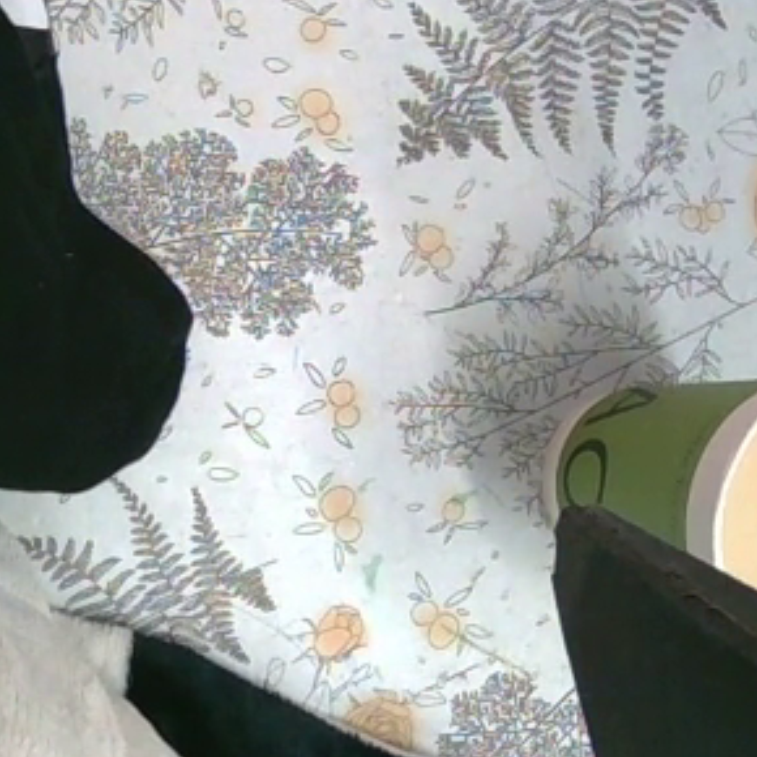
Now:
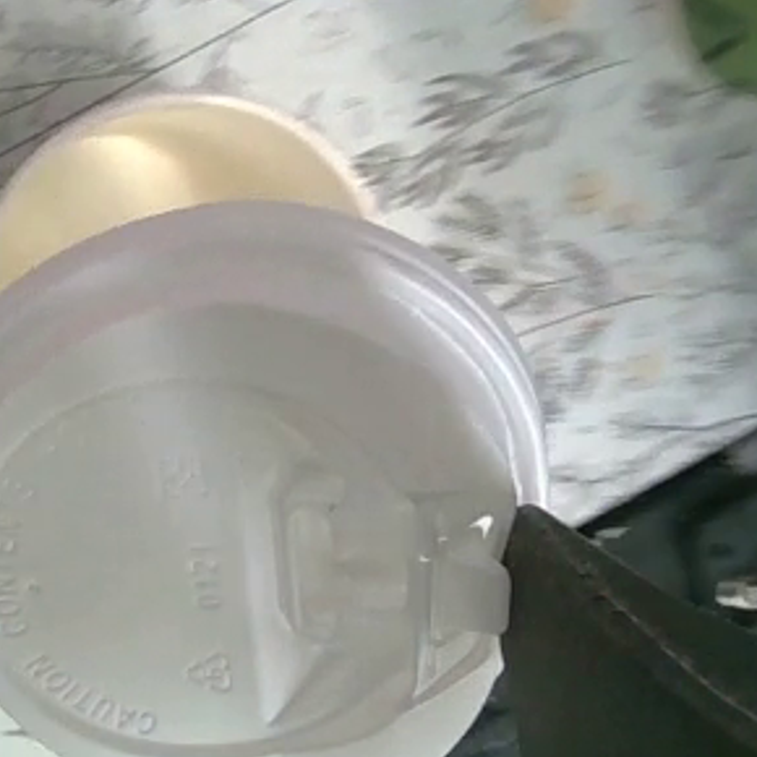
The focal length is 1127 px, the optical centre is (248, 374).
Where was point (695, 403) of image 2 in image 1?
out of view
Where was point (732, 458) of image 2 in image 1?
out of view
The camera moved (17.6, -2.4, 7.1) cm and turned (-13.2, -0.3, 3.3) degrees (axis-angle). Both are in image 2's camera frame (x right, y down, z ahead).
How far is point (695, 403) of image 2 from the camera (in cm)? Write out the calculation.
Match in image 1: out of view, so can't triangulate
Depth by eye ≈ 40.7 cm
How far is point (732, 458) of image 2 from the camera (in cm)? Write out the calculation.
Match in image 1: out of view, so can't triangulate
Depth by eye ≈ 41.7 cm
